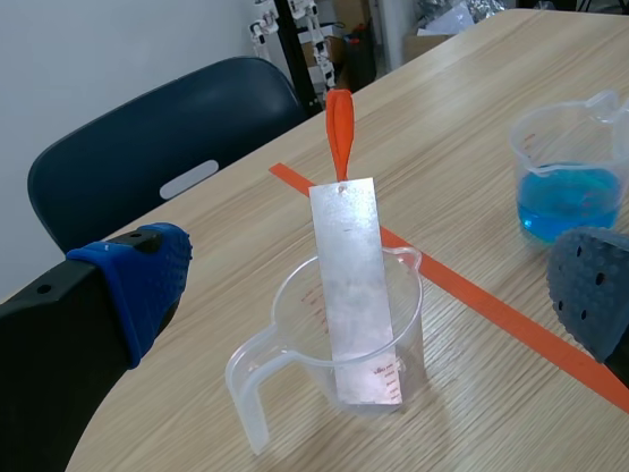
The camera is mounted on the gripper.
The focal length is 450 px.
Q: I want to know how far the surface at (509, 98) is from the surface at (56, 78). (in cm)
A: 108.2 cm.
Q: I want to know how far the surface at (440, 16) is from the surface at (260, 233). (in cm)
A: 213.0 cm.
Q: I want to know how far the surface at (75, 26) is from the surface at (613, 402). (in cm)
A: 136.0 cm.
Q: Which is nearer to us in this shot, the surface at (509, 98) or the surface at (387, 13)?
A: The surface at (509, 98).
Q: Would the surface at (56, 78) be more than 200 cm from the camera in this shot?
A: No.
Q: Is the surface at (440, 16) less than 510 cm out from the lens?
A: Yes.
